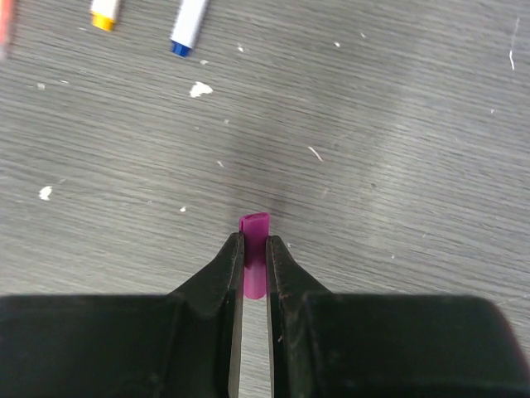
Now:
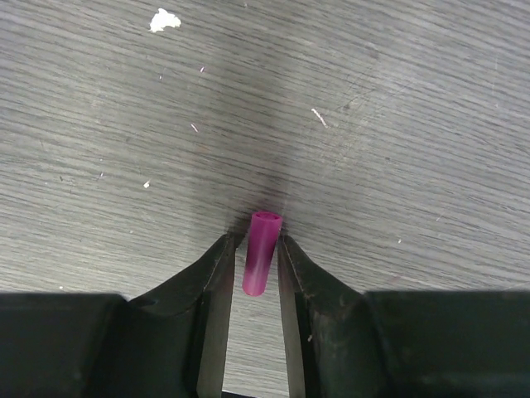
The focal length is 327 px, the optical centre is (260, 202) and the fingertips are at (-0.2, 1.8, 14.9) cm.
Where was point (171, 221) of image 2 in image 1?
[200, 240]
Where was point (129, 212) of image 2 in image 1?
[168, 232]
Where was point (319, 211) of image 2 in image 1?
[321, 229]
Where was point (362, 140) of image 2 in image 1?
[350, 170]
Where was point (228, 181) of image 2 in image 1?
[245, 205]
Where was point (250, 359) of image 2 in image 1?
[267, 374]
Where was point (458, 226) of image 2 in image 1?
[443, 242]
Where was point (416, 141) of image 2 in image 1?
[394, 169]
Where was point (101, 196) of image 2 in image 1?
[148, 219]
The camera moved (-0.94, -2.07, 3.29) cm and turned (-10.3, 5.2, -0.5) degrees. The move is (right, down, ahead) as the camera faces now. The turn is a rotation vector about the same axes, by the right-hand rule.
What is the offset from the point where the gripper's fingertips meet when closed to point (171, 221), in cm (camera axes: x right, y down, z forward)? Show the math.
In image 1: (200, 240)
Lens distortion: small
Corrected for the turn = (200, 240) rotated by (10.3, -5.2, 0.5) degrees = (169, 180)
Shift in y = 180 − 221 = -41 px
Pixels from centre = 180 − 202 = -22 px
Depth = (focal length × move down − pixels from centre × move ahead) ÷ shift = (327 × (-2.07) − (-22) × 3.29) ÷ (-41) = (-676.89 − (-72.38)) ÷ (-41) = -604.51 ÷ (-41) = 14.7 cm
Right of the camera = (x − centre x) × depth ÷ focal length = (171 − 260) × 14.7 ÷ 327 = -4.0 cm
Down from the camera = (y − centre y) × depth ÷ focal length = (221 − 202) × 14.7 ÷ 327 = 0.9 cm
Offset = (right, down, depth) − fingertips = (-4.0, 0.9, 14.7) − (-0.2, 1.8, 14.9) = (-3.8, -0.9, -0.2) cm
Would closing now pinch that exact spot? maybe
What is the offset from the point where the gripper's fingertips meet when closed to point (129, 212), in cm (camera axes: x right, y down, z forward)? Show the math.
In image 1: (168, 232)
Lens distortion: small
Corrected for the turn = (168, 232) rotated by (10.3, -5.2, 0.5) degrees = (135, 172)
Shift in y = 172 − 212 = -40 px
Pixels from centre = 172 − 202 = -30 px
Depth = (focal length × move down − pixels from centre × move ahead) ÷ shift = (327 × (-2.07) − (-30) × 3.29) ÷ (-40) = (-676.89 − (-98.7)) ÷ (-40) = -578.19 ÷ (-40) = 14.5 cm
Right of the camera = (x − centre x) × depth ÷ focal length = (129 − 260) × 14.5 ÷ 327 = -5.8 cm
Down from the camera = (y − centre y) × depth ÷ focal length = (212 − 202) × 14.5 ÷ 327 = 0.4 cm
Offset = (right, down, depth) − fingertips = (-5.8, 0.4, 14.5) − (-0.2, 1.8, 14.9) = (-5.6, -1.4, -0.4) cm
Would closing now pinch that exact spot? no
